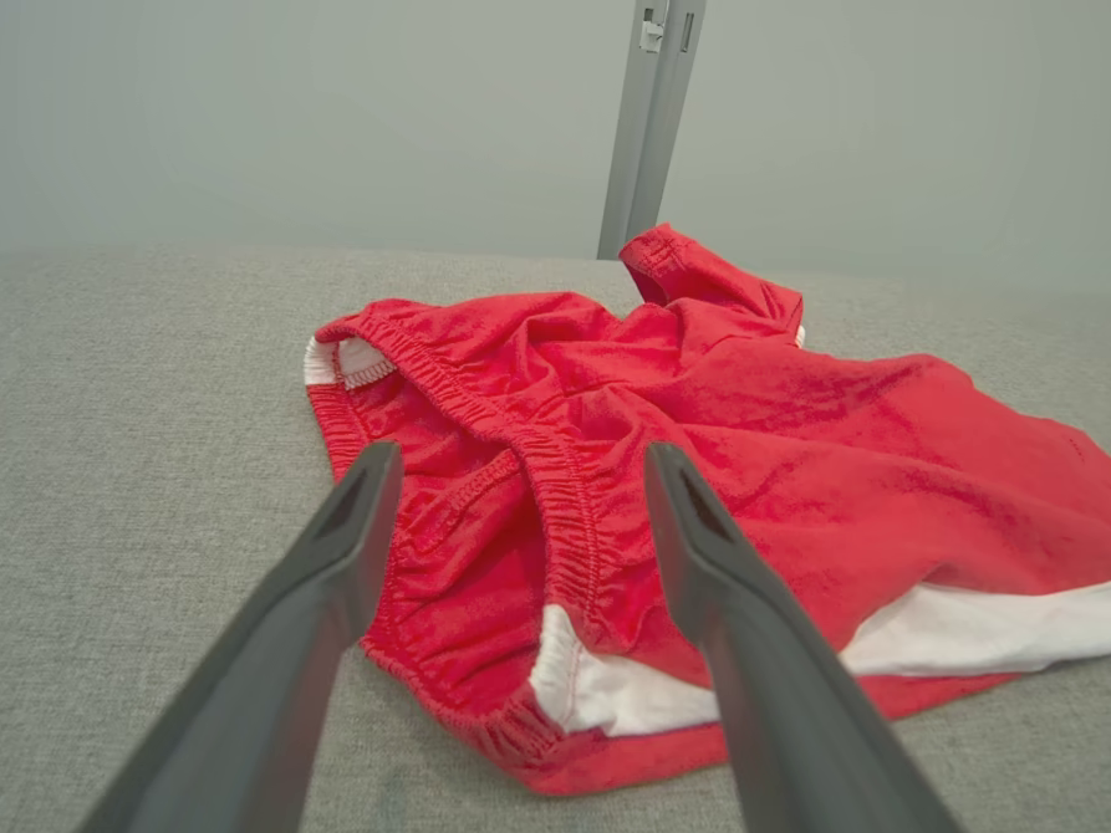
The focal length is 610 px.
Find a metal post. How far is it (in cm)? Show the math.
Pixel: (645, 91)
Edge pixels: (617, 123), (676, 132)
Span in the image = sqrt((676 - 617)**2 + (132 - 123)**2) = 60 px
Real span ~ 6.3 cm
Depth = focal length * real span / span in the image = 610 * 6.3 / 60 = 64.0 cm
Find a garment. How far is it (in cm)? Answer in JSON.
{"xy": [977, 555], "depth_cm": 19.5}
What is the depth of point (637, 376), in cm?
23.3
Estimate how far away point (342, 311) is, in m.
0.317
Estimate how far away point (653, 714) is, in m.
0.164
